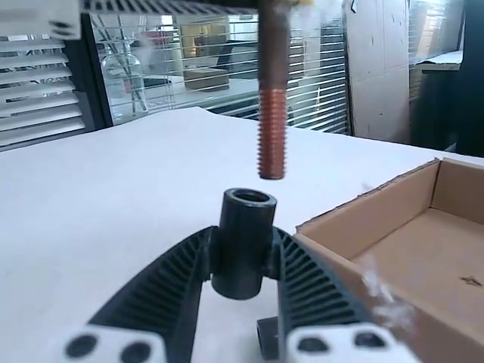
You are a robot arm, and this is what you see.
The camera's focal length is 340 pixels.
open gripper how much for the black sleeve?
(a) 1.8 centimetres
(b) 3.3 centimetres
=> a
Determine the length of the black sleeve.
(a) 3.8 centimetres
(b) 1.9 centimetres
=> a
